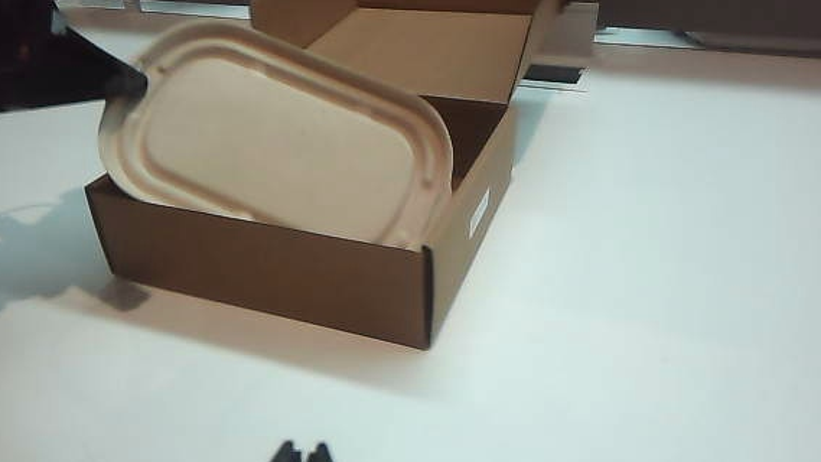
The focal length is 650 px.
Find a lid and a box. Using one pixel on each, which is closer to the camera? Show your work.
Lid: at (248, 129), depth ≈ 38.3 cm
Box: at (443, 22), depth ≈ 60.3 cm
Compare the depths: 38.3 < 60.3
Closer: lid
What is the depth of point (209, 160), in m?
0.372
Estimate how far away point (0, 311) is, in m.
0.376
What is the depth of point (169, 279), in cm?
38.4
